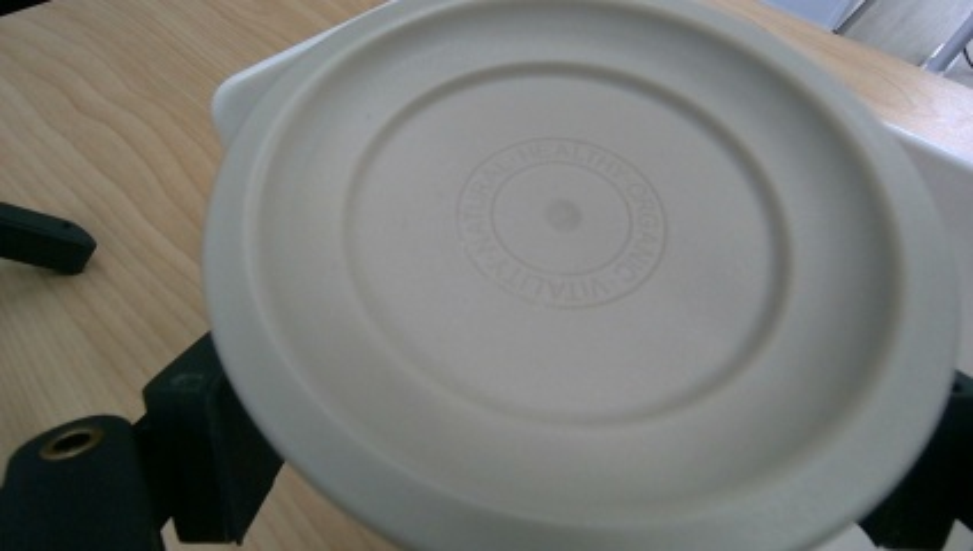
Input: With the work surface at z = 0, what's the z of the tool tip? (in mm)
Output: 81 mm
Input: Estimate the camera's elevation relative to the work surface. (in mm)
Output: 176 mm
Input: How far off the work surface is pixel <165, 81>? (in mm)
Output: 0 mm
